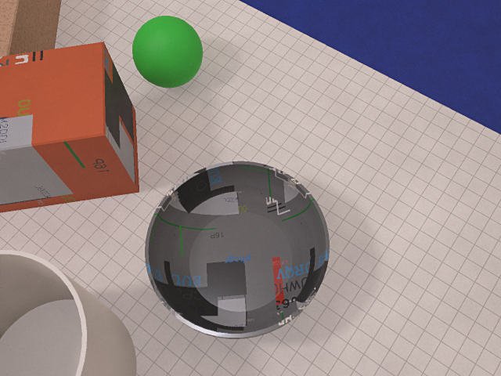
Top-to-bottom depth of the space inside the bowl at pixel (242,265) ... 27 mm
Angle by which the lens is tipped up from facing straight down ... 25 degrees
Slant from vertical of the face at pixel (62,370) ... 90 degrees
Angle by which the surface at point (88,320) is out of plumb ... 1 degree
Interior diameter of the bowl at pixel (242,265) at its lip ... 86 mm
